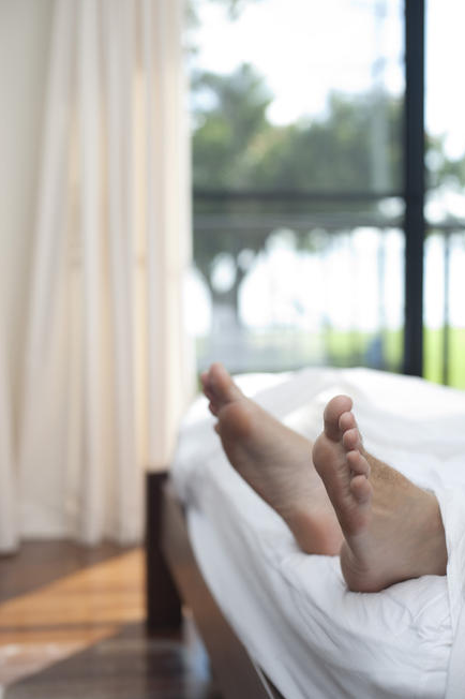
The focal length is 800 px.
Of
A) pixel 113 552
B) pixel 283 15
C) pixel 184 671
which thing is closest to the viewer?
pixel 184 671

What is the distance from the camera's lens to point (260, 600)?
1.09m

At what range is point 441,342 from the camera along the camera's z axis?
347 centimetres

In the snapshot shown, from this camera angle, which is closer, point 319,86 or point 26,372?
point 26,372

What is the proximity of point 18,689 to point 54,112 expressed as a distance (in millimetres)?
1875

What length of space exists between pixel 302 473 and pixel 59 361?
6.34 feet

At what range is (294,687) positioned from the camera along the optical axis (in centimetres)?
93

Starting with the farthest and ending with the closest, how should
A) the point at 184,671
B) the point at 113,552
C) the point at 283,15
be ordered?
the point at 283,15 → the point at 113,552 → the point at 184,671

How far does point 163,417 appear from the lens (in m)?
2.81

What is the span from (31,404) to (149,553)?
98cm

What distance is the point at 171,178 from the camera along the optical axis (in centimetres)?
281

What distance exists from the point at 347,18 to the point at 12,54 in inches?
59.2

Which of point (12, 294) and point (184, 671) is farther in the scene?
point (12, 294)

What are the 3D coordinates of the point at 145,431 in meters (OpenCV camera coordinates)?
(-0.31, 0.29, 2.85)

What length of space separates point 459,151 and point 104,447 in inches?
86.0

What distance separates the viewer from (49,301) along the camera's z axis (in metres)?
2.78

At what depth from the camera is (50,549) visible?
8.80 feet

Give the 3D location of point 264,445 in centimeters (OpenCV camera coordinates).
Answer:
(4, 12, 104)

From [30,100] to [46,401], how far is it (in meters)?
1.07

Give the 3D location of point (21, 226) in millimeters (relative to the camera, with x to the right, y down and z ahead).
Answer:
(-755, -440, 2861)

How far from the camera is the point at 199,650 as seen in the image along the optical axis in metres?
1.85

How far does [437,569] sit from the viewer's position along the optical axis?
85cm

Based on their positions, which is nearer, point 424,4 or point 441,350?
point 424,4
